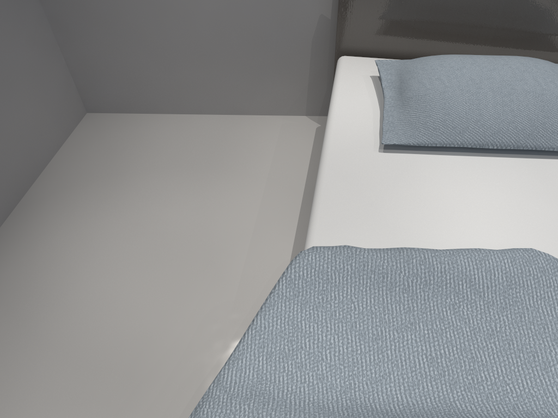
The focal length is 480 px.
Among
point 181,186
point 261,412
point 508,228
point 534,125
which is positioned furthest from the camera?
point 181,186

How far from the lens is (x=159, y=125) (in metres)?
2.35

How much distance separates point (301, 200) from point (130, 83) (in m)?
1.00

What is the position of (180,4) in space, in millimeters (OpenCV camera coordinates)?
(-401, -833, 1961)

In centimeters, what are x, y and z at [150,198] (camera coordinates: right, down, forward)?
(-55, -4, 205)

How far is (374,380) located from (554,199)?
0.80m

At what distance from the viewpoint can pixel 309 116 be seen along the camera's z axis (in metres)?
2.36

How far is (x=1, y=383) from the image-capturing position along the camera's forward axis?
5.09 feet

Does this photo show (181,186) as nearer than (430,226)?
No

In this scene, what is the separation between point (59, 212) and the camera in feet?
6.60

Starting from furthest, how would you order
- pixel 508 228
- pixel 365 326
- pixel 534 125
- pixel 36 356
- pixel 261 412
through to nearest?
pixel 36 356 > pixel 534 125 > pixel 508 228 > pixel 365 326 > pixel 261 412

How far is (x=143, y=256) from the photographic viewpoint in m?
1.86

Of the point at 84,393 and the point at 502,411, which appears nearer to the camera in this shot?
the point at 502,411

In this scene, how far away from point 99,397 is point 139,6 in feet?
4.92

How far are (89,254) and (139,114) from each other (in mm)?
851

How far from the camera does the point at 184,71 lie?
2.21 meters

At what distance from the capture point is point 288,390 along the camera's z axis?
1051 mm

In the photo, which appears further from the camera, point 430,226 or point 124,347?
point 124,347

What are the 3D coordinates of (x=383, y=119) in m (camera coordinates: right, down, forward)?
(0.35, -0.30, 1.60)

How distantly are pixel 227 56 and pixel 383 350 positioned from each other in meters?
1.51

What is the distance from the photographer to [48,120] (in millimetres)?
2156

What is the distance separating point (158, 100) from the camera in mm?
2347

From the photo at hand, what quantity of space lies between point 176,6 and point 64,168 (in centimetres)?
87
